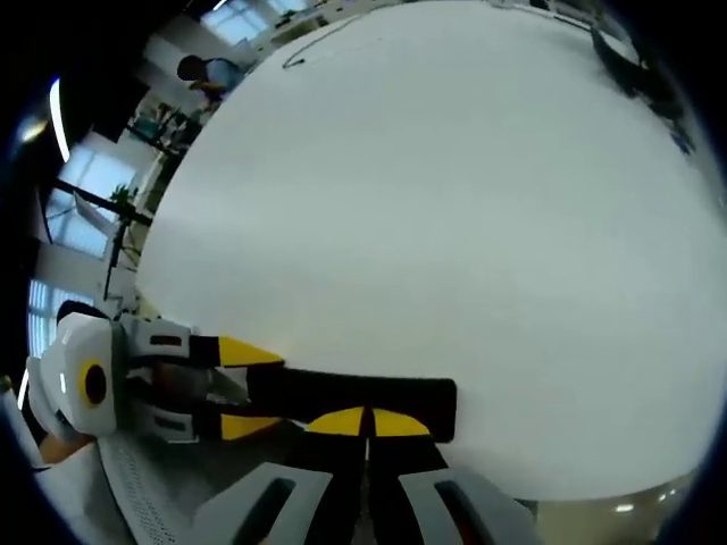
Question: Give me the depth of pixel <374, 198>.
Answer: 6.9 inches

Question: Give me the depth of pixel <161, 239>.
Answer: 16.1 inches

Question: Give me the depth of pixel <326, 210>.
Answer: 7.5 inches

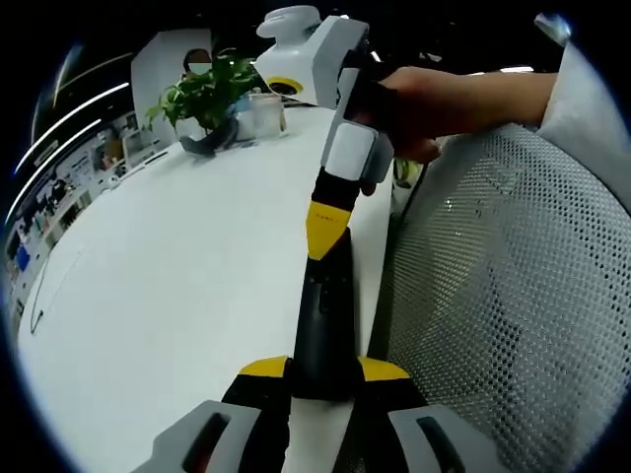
Question: Give me the depth of pixel <238, 168>.
Answer: 14.0 inches

Question: Give me the depth of pixel <197, 100>.
Answer: 14.9 inches

Question: Give me the depth of pixel <215, 341>.
Answer: 5.1 inches

